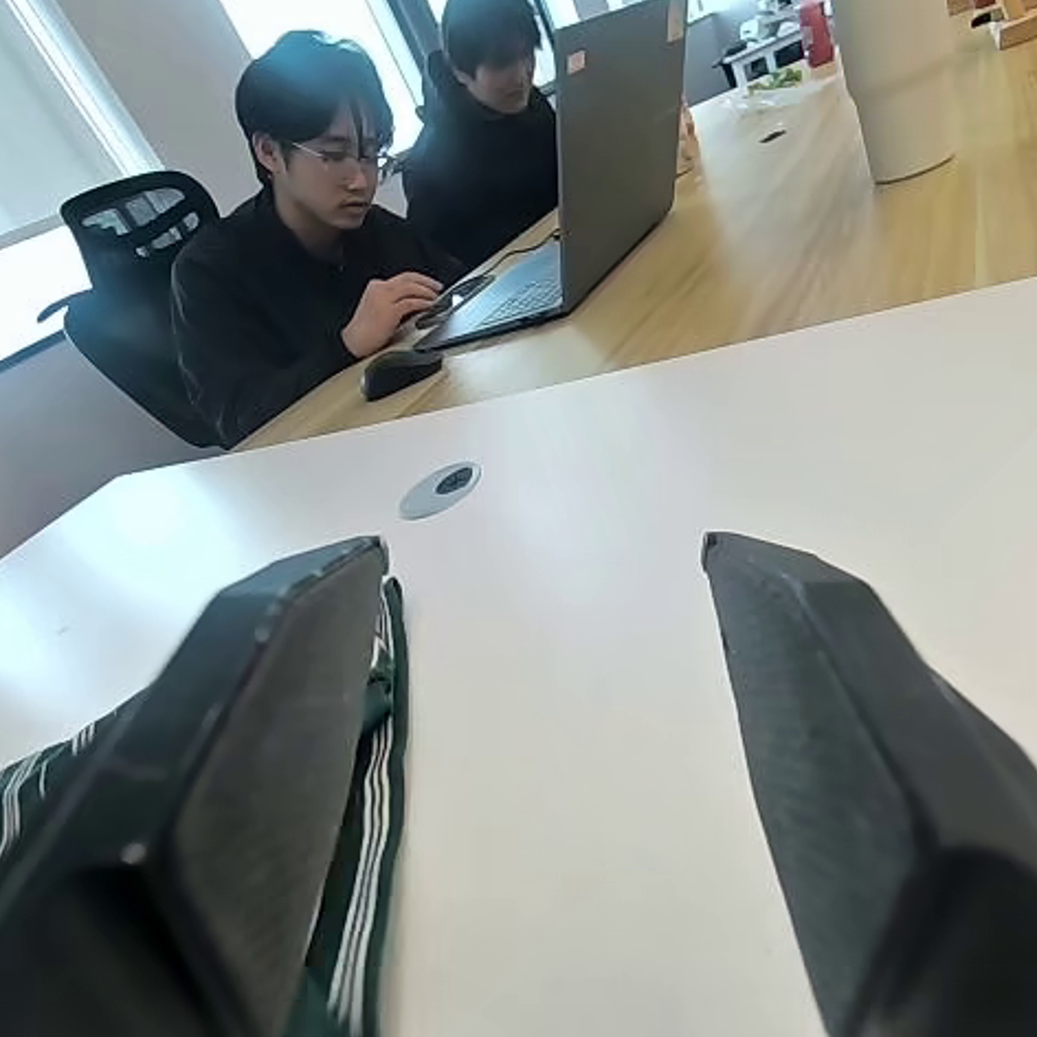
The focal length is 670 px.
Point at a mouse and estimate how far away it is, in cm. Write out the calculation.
Location: (394, 372)
Opposite edges: (363, 385), (434, 351)
Size in the image = √((434 - 363)² + (385 - 351)²) = 79 px
Real size ≈ 8.8 cm
Depth = focal length × real size / size in the image = 670 × 8.8 / 79 = 74.6 cm
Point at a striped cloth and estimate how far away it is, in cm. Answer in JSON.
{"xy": [335, 1005], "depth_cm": 18.3}
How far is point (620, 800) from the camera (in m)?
0.197
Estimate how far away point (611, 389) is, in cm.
44.9
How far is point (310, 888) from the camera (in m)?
0.074
